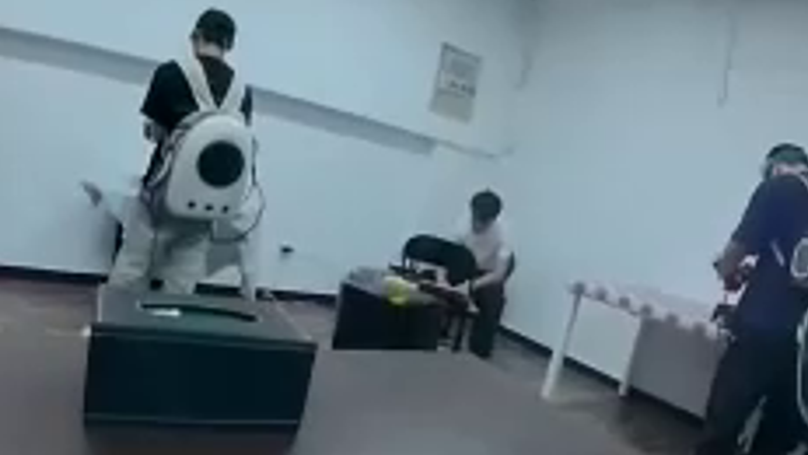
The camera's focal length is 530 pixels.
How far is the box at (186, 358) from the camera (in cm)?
51.3
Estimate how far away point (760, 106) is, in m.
2.929
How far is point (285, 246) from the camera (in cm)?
410.2
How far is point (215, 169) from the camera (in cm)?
204.7
